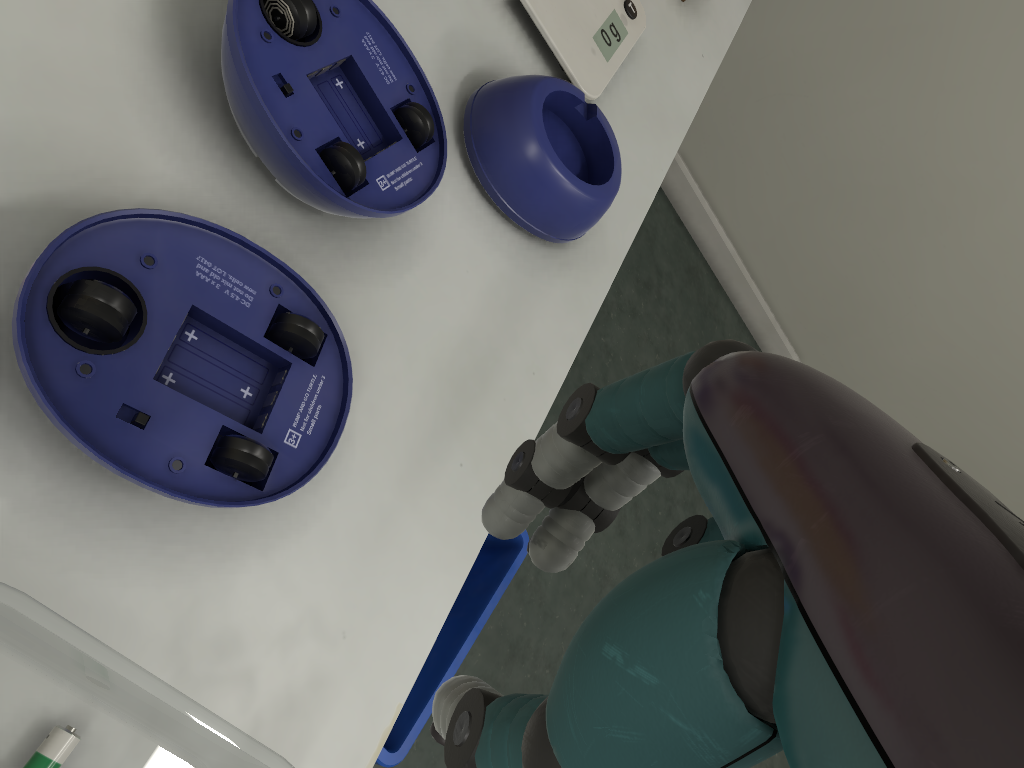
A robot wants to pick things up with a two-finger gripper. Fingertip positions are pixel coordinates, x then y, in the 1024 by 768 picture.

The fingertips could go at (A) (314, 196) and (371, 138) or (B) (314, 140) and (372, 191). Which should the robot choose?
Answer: A

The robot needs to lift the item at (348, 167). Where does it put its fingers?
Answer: [[322, 179], [365, 154]]

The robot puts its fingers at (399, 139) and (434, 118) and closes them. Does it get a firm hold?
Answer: Yes

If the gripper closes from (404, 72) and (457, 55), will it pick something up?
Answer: No

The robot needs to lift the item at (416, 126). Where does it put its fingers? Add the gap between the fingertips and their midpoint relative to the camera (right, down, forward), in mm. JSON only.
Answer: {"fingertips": [[388, 129], [438, 119]], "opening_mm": 40, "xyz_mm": [-54, -143, 396]}

